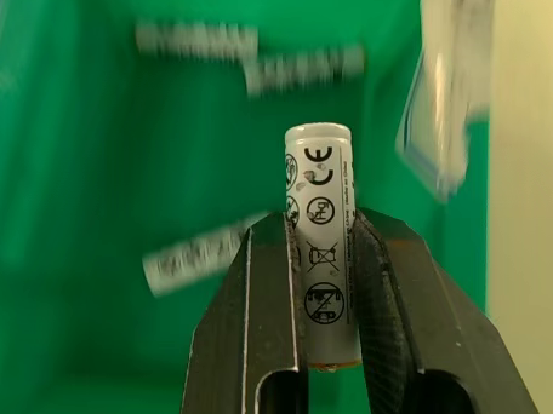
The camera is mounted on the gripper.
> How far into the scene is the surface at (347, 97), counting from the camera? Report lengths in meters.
0.193m
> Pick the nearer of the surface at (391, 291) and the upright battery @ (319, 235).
The surface at (391, 291)
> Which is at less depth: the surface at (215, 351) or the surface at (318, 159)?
The surface at (215, 351)
